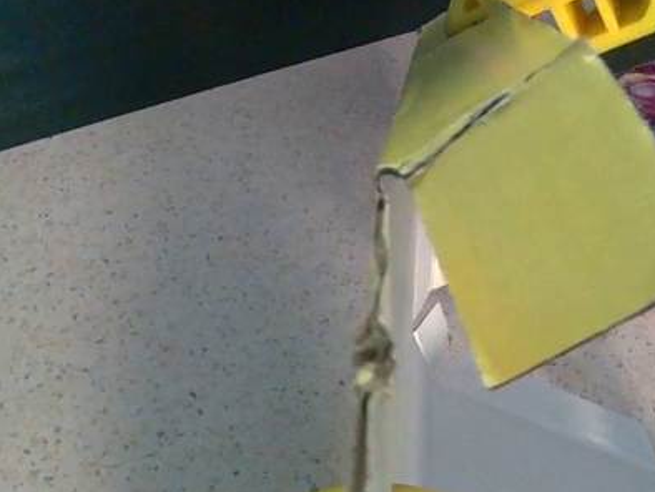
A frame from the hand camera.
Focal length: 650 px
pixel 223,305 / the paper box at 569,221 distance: 328 mm
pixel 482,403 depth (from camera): 329 mm
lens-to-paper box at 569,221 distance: 78 mm
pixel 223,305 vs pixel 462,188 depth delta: 303 mm
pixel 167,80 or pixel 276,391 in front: Pixel 276,391
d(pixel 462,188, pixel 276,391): 278 mm
